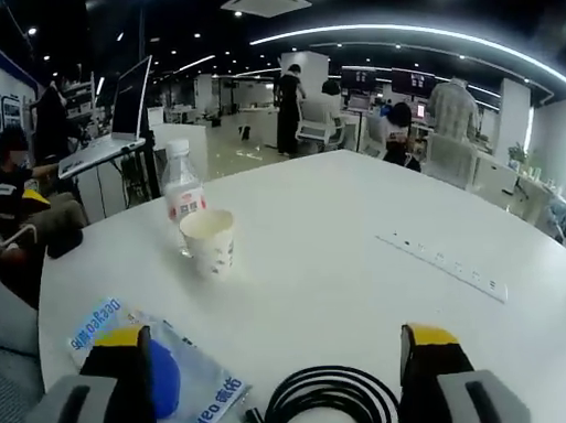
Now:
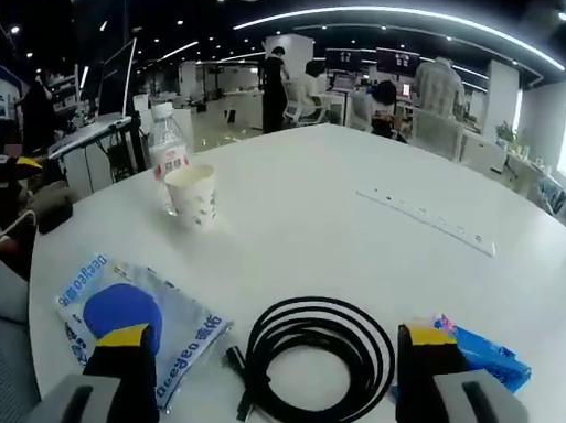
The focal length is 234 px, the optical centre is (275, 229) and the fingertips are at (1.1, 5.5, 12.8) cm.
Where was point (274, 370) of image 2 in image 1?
out of view
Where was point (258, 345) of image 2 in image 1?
[277, 408]
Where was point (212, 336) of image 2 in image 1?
[232, 399]
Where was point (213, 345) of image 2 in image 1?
[233, 407]
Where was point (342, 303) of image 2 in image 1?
[357, 371]
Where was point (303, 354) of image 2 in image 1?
[318, 414]
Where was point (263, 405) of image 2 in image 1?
out of view
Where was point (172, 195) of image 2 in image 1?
[188, 242]
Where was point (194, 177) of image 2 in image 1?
[213, 229]
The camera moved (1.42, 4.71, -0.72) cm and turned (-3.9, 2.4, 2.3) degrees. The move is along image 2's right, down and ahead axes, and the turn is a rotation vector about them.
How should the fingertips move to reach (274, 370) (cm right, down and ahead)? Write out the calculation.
In image 1: out of view, so can't triangulate
Estimated depth ≈ 16.5 cm
Right of the camera ≈ -0.1 cm
Down from the camera ≈ 11.6 cm
From the fingertips = (right, down, depth) - fingertips = (-0.1, 11.6, 16.5) - (1.1, 5.5, 12.8) = (-1.2, 6.1, 3.7) cm
Between the fingers? no
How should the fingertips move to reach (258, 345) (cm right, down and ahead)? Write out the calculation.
In image 1: (277, 408)
Lens distortion: too large to triangulate
Estimated depth ≈ 17.3 cm
Right of the camera ≈ -1.3 cm
Down from the camera ≈ 9.5 cm
From the fingertips = (right, down, depth) - fingertips = (-1.3, 9.5, 17.3) - (1.1, 5.5, 12.8) = (-2.4, 4.0, 4.5) cm
Between the fingers? no
